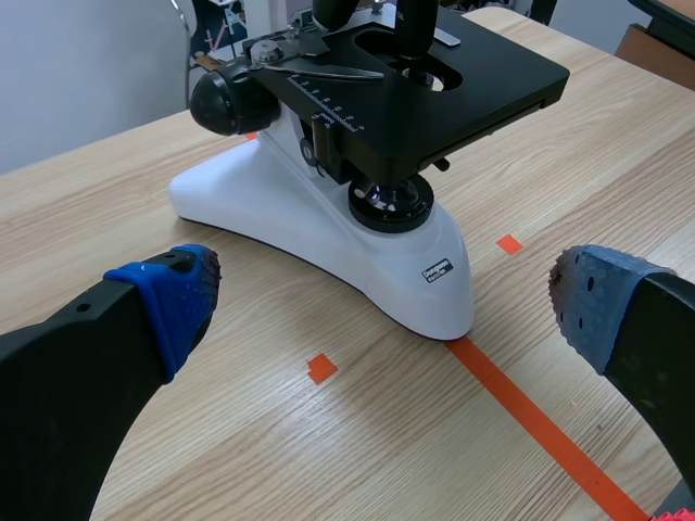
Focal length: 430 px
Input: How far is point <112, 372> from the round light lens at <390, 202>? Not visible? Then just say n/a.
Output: 25.0 centimetres
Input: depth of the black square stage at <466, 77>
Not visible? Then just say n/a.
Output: 23.3 centimetres
